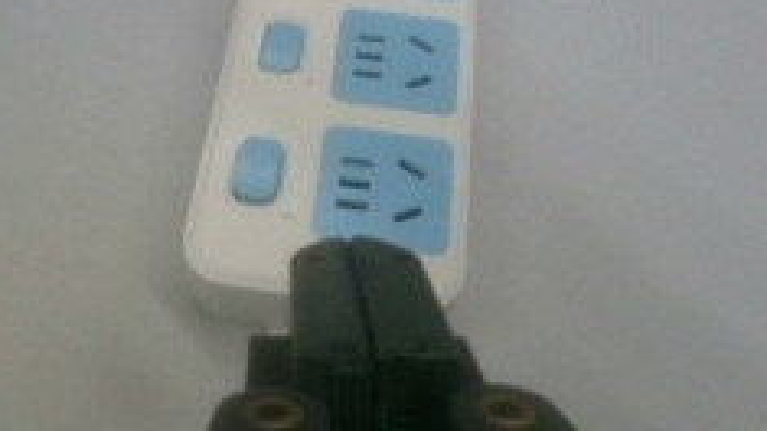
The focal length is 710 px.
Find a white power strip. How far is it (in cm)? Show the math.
Pixel: (337, 142)
Endpoints: (219, 85), (470, 96)
Apparent size = sqrt((470 - 219)^2 + (96 - 85)^2) = 251 px
Actual size: about 7.0 cm
Distance = focal length * actual size / apparent size = 710 * 7.0 / 251 = 19.8 cm
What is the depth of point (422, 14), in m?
0.210
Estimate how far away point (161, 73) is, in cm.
23.4
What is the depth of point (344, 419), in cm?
7.9
